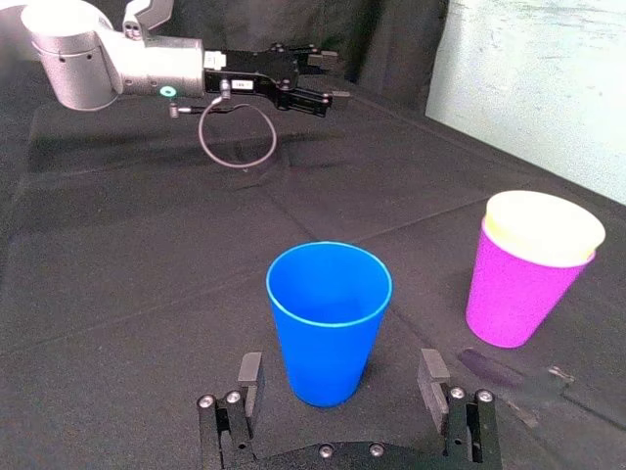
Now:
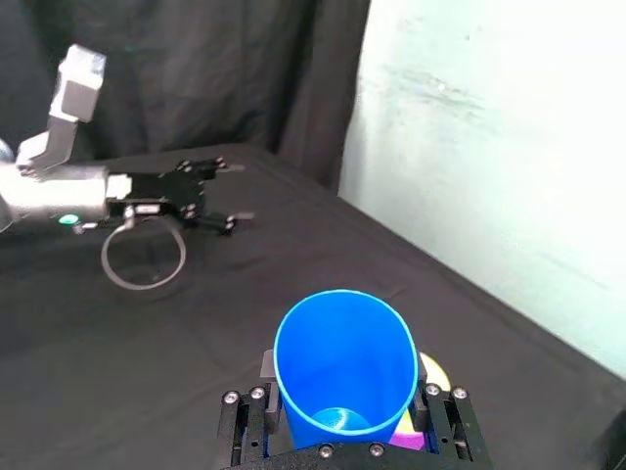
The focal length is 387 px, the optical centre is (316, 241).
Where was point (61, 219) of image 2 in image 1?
[161, 90]
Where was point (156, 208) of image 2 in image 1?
[251, 84]
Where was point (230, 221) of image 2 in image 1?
[325, 97]
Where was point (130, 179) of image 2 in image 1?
[225, 56]
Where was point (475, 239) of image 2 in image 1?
[578, 169]
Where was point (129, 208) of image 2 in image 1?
[225, 81]
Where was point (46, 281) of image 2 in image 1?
[144, 170]
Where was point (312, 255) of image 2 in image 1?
[401, 160]
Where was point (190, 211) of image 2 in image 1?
[285, 84]
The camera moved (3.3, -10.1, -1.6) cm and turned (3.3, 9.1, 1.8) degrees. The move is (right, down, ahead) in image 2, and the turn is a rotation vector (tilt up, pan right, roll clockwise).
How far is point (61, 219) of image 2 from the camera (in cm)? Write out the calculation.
In image 1: (161, 90)
Lens distortion: small
With the camera's turn undone = (161, 90) rotated by (-3.3, -9.1, -1.8) degrees = (84, 110)
Parallax in y = 110 − 219 = -109 px
Pixels from centre = 110 − 241 = -131 px
Depth = (focal length × move down − pixels from centre × move ahead) ÷ parallax = (387 × (-10.1) − (-131) × (-1.6)) ÷ (-109) = (-3908.7 − 209.6) ÷ (-109) = -4118.3 ÷ (-109) = 37.8 cm
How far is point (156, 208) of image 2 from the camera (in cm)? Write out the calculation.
In image 1: (251, 84)
Lens distortion: small
With the camera's turn undone = (251, 84) rotated by (-3.3, -9.1, -1.8) degrees = (183, 107)
Parallax in y = 107 − 208 = -101 px
Pixels from centre = 107 − 241 = -134 px
Depth = (focal length × move down − pixels from centre × move ahead) ÷ parallax = (387 × (-10.1) − (-134) × (-1.6)) ÷ (-101) = (-3908.7 − 214.4) ÷ (-101) = -4123.1 ÷ (-101) = 40.8 cm
